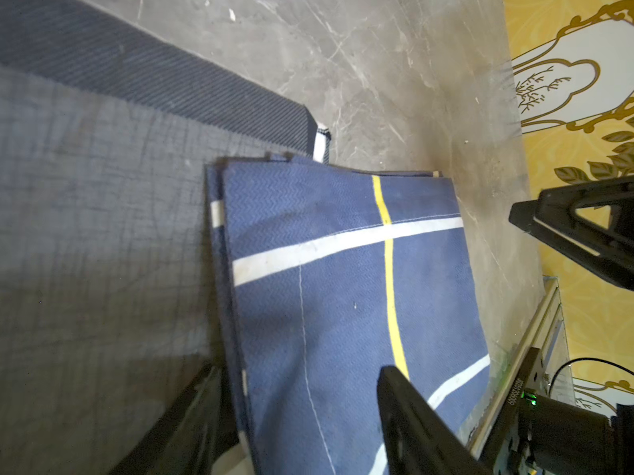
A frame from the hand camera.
(1) Tell me the sideways offset of the grey plaid folded cloth at (55, 245) relative to the end effector. (in centimetres) Tell me briefly.
Solution: 7 cm left, approximately.
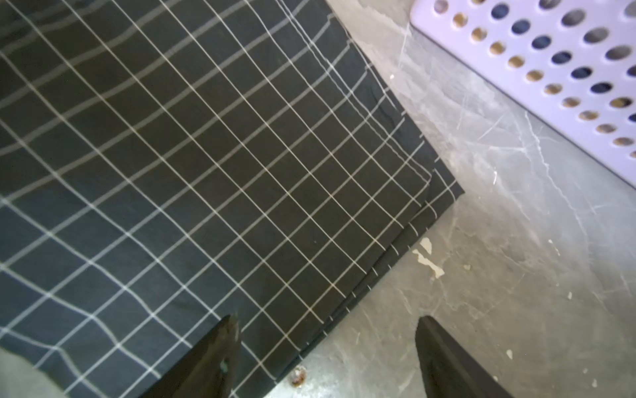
(2) Tell me the sideways offset of the pillowcase at (206, 155) relative to the end effector. (in centimetres) Tell me briefly.
Solution: 7 cm left, approximately.
